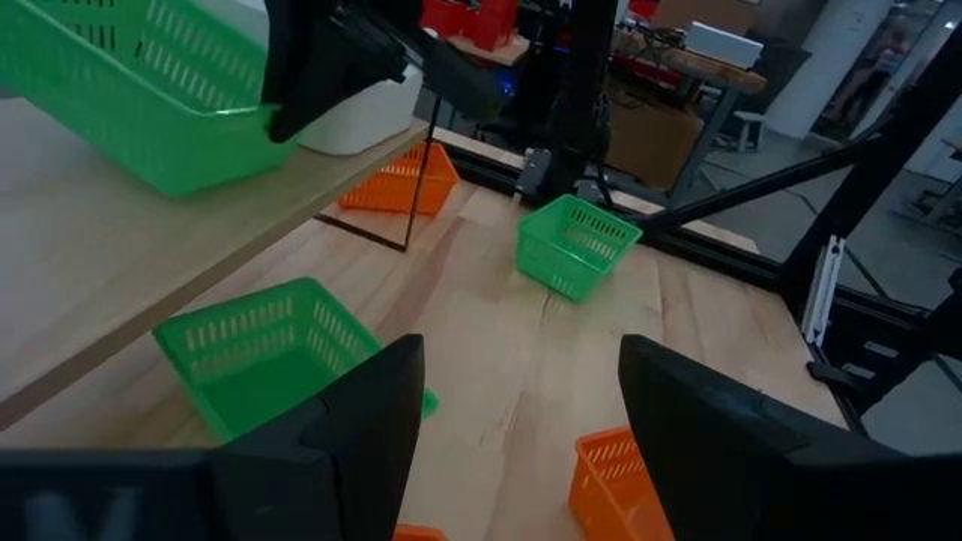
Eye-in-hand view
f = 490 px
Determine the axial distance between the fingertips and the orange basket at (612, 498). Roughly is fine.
about 5 inches
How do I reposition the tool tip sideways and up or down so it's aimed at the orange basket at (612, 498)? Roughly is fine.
right 3 inches; down 7 inches
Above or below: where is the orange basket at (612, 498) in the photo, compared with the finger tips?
below
